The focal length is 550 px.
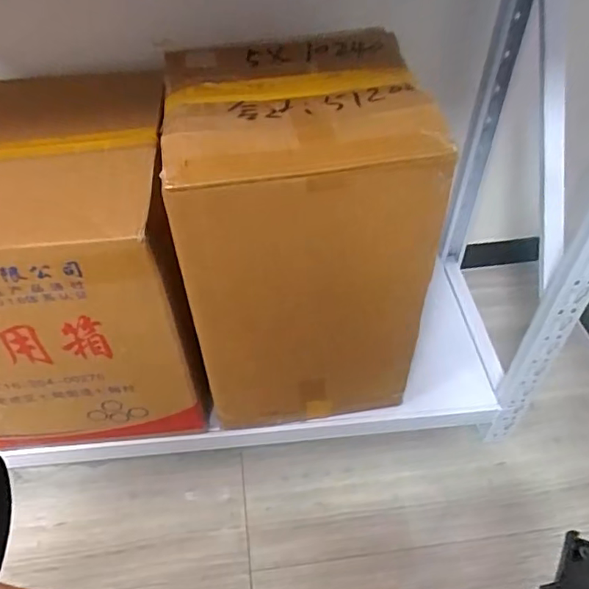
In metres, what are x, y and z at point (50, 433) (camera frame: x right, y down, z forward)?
(-0.393, 0.224, 0.881)

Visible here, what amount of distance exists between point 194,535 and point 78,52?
80.3cm

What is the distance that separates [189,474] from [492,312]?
2.603ft

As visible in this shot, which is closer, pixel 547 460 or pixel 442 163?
pixel 442 163

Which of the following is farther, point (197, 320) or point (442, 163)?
point (197, 320)

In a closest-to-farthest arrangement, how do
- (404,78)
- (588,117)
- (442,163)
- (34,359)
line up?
1. (442,163)
2. (404,78)
3. (34,359)
4. (588,117)

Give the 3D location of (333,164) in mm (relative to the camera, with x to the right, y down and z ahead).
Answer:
(40, -134, 568)

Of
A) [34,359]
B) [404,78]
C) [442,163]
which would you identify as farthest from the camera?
[34,359]

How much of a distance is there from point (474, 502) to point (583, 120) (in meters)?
0.704

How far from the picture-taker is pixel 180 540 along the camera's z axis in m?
0.960

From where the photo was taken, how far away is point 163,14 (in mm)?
623

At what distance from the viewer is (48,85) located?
2.722 ft

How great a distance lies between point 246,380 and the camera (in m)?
0.867

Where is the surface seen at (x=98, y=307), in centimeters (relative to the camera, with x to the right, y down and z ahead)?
(-24.1, 1.6, 67.3)

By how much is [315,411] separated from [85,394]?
0.364m

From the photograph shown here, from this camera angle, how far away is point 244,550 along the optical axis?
3.132ft

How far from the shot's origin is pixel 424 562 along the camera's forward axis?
0.939 meters

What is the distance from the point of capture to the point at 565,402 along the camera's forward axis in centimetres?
111.7

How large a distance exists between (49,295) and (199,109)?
0.923 ft

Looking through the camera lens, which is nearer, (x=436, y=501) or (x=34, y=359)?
(x=34, y=359)

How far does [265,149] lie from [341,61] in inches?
7.83

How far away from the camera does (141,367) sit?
76.9 centimetres

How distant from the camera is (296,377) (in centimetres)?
86.2
